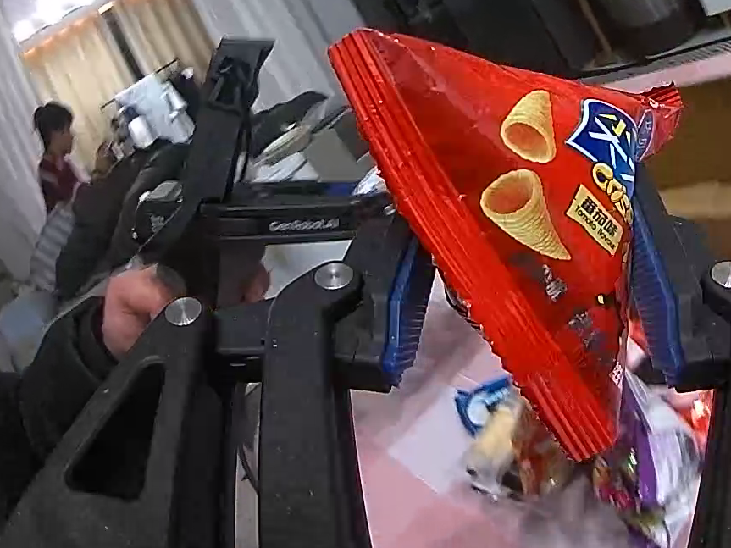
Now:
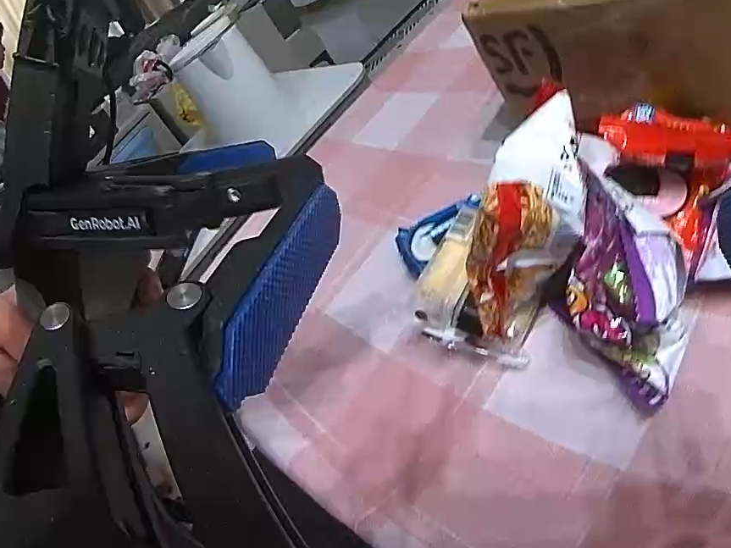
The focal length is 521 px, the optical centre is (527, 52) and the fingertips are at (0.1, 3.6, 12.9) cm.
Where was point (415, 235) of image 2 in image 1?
[471, 399]
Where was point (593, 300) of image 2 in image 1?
[612, 478]
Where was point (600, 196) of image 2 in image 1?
[624, 395]
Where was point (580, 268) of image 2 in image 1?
[605, 454]
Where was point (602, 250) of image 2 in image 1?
[622, 442]
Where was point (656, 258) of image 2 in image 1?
[664, 451]
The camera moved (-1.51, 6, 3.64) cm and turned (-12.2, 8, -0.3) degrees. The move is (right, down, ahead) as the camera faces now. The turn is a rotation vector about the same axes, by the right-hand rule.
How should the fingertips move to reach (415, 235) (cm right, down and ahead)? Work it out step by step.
Match in image 1: (471, 399)
Lens distortion: too large to triangulate
Depth by eye ≈ 29.7 cm
Right of the camera ≈ -6.8 cm
Down from the camera ≈ 11.1 cm
Offset = (right, down, depth) − fingertips = (-6.8, 11.1, 29.7) − (0.1, 3.6, 12.9) = (-6.9, 7.5, 16.8) cm
Between the fingers? no
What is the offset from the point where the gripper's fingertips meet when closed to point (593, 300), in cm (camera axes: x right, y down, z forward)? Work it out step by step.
Match in image 1: (612, 478)
Lens distortion: too large to triangulate
Depth by eye ≈ 19.5 cm
Right of the camera ≈ 2.7 cm
Down from the camera ≈ 10.2 cm
Offset = (right, down, depth) − fingertips = (2.7, 10.2, 19.5) − (0.1, 3.6, 12.9) = (2.6, 6.6, 6.6) cm
Between the fingers? no
